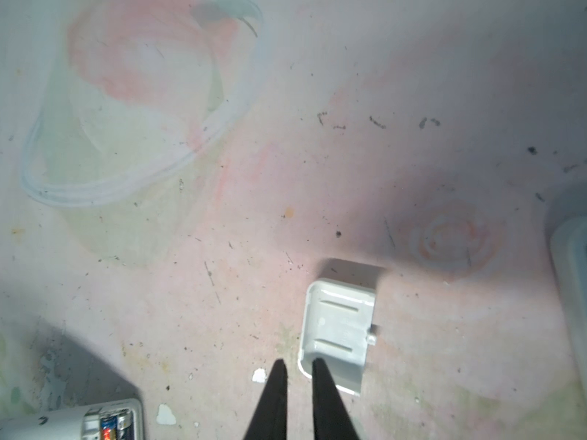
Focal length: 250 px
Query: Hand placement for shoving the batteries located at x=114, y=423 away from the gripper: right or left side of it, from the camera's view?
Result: Right
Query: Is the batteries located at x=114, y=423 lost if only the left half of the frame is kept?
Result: No
